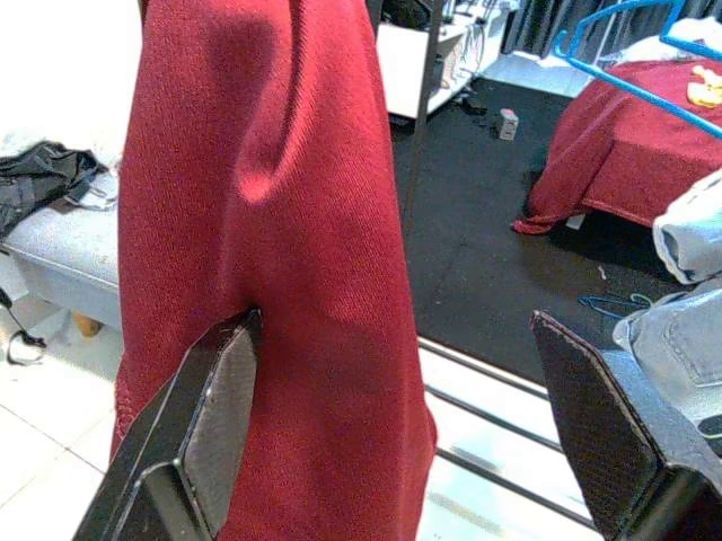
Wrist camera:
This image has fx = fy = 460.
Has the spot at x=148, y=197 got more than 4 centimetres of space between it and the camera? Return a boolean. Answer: True
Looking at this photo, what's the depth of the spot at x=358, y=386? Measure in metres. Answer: Approximately 0.107 metres.
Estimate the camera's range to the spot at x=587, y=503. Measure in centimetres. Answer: Approximately 8.4 centimetres.
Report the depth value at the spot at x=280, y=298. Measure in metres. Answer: Approximately 0.101 metres.
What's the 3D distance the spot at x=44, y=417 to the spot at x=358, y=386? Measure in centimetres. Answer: Approximately 101.0 centimetres.
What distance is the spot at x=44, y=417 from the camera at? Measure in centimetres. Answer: Approximately 86.5 centimetres.
